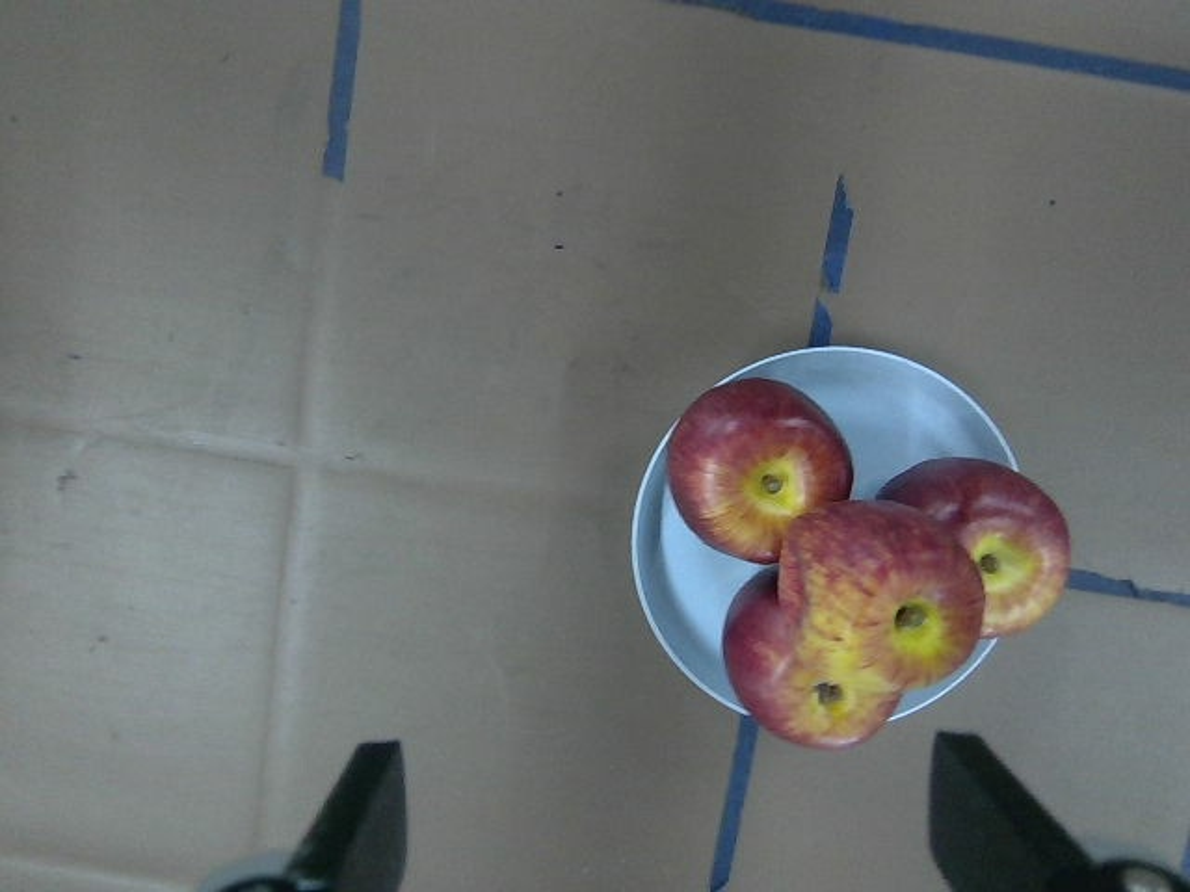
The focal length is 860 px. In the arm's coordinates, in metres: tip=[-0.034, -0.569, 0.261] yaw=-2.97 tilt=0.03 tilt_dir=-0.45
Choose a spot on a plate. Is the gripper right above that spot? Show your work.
Plate: pixel (902, 417)
Going straight down, the gripper lands at: (640, 533)
Offset right in the picture ≈ 0.124 m
Offset up in the picture ≈ 0.052 m
Picture right, in the arm's axes = (cos(yaw), sin(yaw)) = (cos(-2.97), sin(-2.97)) = (-0.985, -0.171)
Picture up, in the arm's axes = (-sin(yaw), cos(yaw)) = (0.171, -0.985)
Move = offset right · picture right + offset up · picture up = 0.124 · (-0.985, -0.171) + 0.052 · (0.171, -0.985) = (-0.113, -0.072) m
Target = tip + move = (-0.034, -0.569) + (-0.113, -0.072) = (-0.147, -0.641) m
Distance to move = √((-0.113)² + (-0.072)²) = 0.134 m
Lined up (within 0.02 m)? 0.134 ≥ 0.02, so no
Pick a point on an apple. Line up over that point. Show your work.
Apple: pixel (757, 456)
Going straight down, the gripper lands at: (640, 533)
Offset right in the picture ≈ 0.045 m
Offset up in the picture ≈ 0.040 m
Picture right, in the arm's axes = (cos(yaw), sin(yaw)) = (cos(-2.97), sin(-2.97)) = (-0.985, -0.171)
Picture up, in the arm's axes = (-sin(yaw), cos(yaw)) = (0.171, -0.985)
Move = offset right · picture right + offset up · picture up = 0.045 · (-0.985, -0.171) + 0.040 · (0.171, -0.985) = (-0.037, -0.047) m
Target = tip + move = (-0.034, -0.569) + (-0.037, -0.047) = (-0.071, -0.616) m
Distance to move = √((-0.037)² + (-0.047)²) = 0.060 m
Lined up already (within 0.02 m)? 0.060 ≥ 0.02, so no
